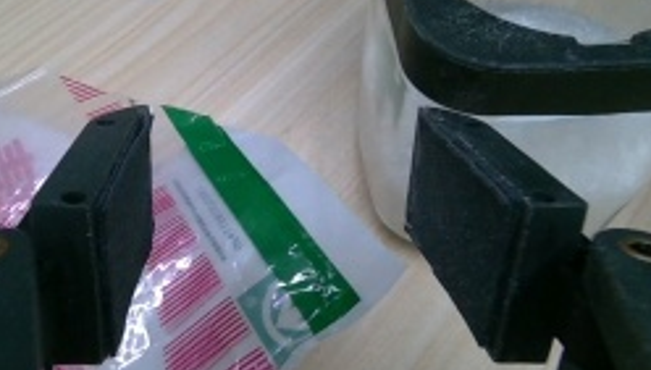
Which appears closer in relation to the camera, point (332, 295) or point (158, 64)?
point (332, 295)

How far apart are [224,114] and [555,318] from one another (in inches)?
5.90

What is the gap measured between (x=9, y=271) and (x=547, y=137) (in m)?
0.111

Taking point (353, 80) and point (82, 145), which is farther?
point (353, 80)

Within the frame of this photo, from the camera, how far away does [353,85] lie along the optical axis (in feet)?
0.723

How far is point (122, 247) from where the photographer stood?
8.1cm

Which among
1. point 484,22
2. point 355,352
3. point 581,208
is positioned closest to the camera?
point 581,208

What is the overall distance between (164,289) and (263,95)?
10.5 cm

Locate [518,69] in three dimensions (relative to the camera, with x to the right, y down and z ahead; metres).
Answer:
(0.036, -0.022, 0.114)

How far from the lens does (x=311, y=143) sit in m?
0.204

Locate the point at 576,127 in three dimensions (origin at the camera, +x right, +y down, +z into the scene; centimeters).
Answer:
(5.3, -1.3, 13.1)

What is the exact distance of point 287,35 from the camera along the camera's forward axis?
23.4 cm

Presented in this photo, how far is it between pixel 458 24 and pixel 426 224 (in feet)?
0.143

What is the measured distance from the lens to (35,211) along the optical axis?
0.233 ft

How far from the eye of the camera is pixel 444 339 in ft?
0.553

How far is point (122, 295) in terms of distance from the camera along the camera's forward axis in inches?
3.21

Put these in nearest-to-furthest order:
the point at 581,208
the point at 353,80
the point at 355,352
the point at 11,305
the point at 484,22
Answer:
1. the point at 11,305
2. the point at 581,208
3. the point at 484,22
4. the point at 355,352
5. the point at 353,80

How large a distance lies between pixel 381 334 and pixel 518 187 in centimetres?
9.6

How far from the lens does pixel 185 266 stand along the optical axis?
5.14 inches

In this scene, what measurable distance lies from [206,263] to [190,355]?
20 millimetres

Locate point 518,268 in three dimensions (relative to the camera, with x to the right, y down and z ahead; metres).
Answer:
(0.026, 0.011, 0.082)

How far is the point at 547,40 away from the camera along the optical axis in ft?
0.390

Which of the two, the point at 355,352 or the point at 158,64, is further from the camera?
the point at 158,64
